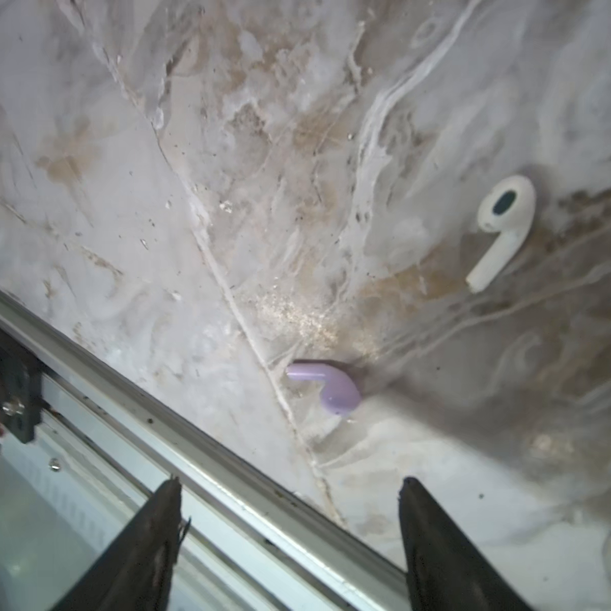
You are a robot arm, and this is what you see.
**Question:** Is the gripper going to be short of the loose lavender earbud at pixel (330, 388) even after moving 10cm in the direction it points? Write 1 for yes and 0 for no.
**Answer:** 0

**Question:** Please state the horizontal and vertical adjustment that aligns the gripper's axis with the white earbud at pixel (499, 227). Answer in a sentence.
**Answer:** You'd move 5.9cm to the right and 6.2cm up.

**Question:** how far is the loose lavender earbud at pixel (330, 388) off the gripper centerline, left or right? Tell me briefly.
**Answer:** Roughly 1.7cm to the right.

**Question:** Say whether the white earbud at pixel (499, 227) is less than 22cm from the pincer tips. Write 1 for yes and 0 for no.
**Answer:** 1

